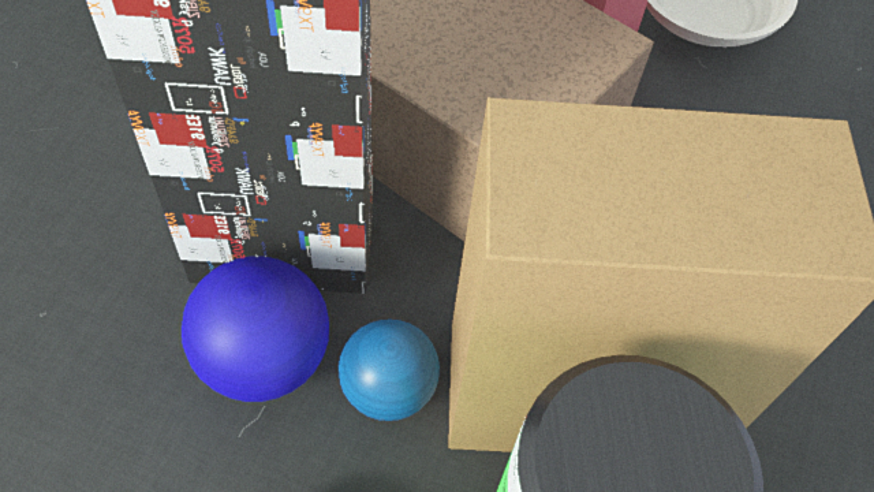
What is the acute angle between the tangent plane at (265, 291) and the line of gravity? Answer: 78°
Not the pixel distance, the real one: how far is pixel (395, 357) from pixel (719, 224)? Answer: 141mm
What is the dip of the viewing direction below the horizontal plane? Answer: 58°
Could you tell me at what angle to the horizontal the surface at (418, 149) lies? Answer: 90°
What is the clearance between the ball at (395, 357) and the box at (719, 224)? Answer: 6mm
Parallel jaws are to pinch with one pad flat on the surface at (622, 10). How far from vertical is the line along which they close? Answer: 90°
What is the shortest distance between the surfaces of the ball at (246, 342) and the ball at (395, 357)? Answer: 6mm
